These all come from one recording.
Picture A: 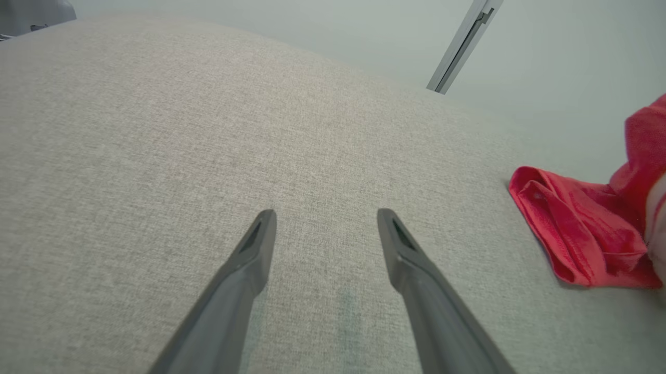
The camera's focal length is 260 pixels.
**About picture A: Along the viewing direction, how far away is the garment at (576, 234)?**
~183 mm

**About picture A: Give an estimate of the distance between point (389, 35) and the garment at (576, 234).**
~523 mm

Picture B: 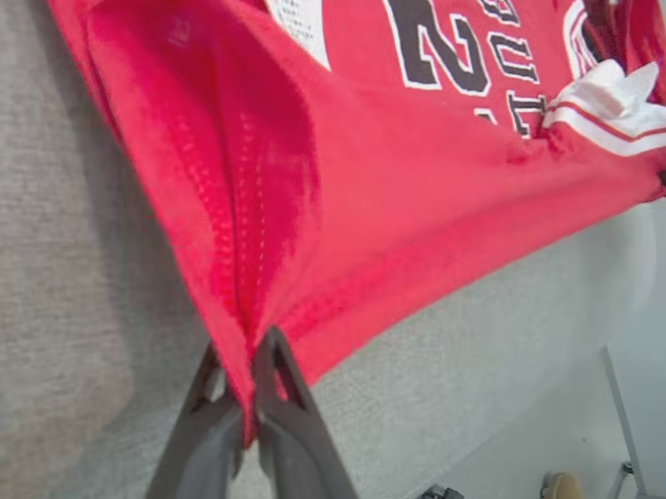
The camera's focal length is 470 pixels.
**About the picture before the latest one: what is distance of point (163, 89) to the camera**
~196 mm

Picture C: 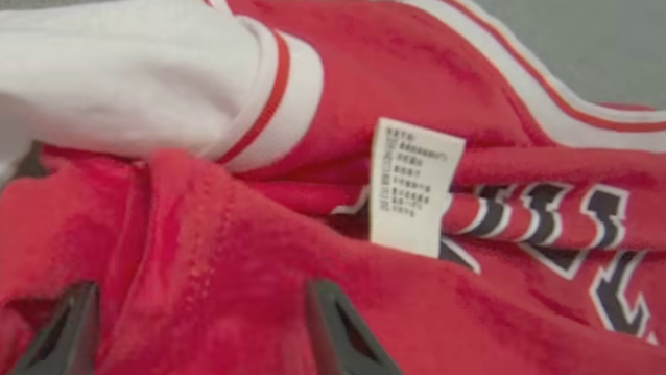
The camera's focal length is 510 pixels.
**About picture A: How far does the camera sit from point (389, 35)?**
~556 mm

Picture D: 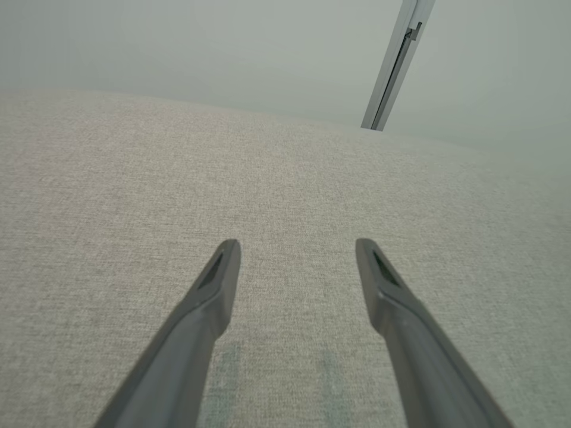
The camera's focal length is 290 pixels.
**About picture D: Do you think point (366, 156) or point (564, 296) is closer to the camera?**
Point (564, 296)

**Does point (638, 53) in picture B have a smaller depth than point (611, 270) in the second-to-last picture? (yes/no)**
No

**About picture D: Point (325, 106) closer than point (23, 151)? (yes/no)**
No

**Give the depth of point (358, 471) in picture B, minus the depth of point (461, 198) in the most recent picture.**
-108 mm

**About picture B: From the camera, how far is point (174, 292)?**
~108 mm

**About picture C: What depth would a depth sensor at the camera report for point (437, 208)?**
~143 mm

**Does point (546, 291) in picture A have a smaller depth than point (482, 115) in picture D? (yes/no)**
Yes

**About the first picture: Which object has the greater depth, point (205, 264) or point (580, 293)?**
Point (580, 293)

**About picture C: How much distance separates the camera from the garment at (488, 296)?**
~143 mm

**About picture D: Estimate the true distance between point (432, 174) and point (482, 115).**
~490 mm

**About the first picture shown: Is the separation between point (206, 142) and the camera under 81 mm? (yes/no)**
No

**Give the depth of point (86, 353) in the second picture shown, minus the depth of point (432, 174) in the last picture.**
-194 mm

